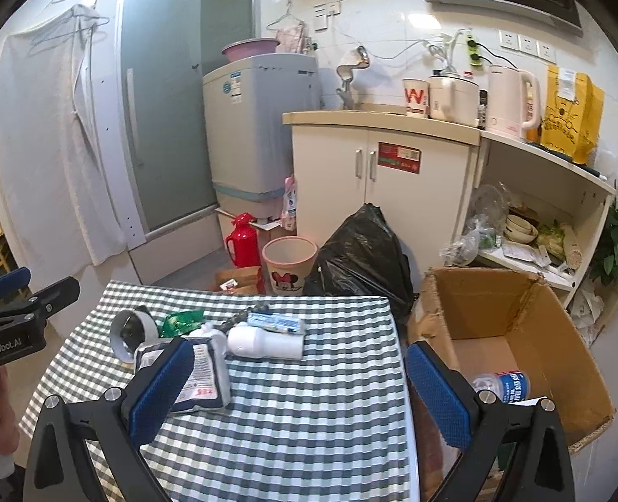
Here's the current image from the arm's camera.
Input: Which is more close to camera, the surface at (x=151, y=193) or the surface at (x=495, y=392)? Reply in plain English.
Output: The surface at (x=495, y=392), by the look of it.
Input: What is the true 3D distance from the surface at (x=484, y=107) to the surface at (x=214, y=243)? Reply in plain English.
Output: Roughly 155.3 cm.
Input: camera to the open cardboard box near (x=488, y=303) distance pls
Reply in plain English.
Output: The depth is 32.1 cm.
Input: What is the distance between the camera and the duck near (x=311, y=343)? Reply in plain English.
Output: The camera can't see the duck from here.
